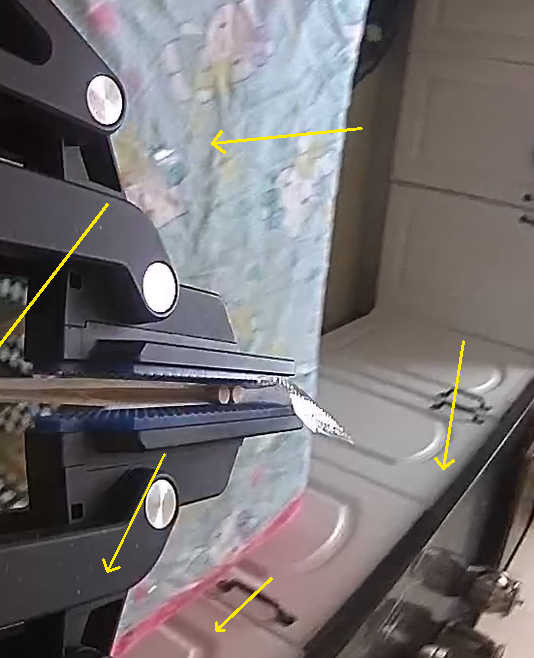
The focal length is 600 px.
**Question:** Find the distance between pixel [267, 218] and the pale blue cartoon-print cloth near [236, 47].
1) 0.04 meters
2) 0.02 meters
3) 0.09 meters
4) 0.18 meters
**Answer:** 4

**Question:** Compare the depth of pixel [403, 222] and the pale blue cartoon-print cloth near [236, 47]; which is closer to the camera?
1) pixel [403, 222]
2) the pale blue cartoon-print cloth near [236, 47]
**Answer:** 2

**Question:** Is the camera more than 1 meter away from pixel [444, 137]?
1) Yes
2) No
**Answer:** 1

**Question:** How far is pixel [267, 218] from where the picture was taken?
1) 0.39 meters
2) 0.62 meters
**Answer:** 2

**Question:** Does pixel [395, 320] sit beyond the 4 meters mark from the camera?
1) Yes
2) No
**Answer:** 2

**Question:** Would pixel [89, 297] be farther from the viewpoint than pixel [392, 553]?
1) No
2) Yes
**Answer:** 1

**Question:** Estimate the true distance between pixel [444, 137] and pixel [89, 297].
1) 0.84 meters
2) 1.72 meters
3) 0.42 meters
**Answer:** 2

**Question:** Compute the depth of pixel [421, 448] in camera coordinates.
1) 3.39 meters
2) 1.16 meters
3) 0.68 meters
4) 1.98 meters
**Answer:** 2

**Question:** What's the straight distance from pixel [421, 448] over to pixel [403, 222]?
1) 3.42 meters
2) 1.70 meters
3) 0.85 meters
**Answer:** 3

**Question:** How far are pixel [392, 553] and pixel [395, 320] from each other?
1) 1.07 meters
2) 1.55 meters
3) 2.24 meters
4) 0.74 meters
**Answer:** 1

